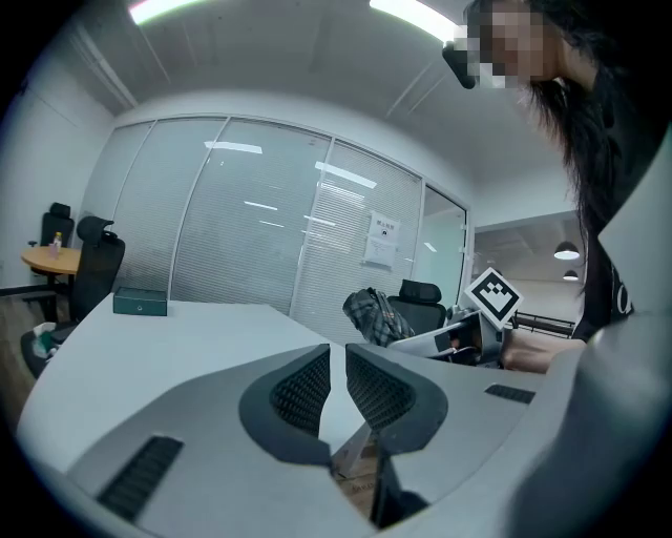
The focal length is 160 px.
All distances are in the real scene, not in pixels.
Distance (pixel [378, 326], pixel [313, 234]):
1102mm
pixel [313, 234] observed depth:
1218mm
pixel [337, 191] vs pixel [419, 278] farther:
Pixel [419, 278]
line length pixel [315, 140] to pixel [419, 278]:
1680mm
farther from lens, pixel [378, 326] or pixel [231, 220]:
Pixel [231, 220]
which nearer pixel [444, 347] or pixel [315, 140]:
Pixel [444, 347]
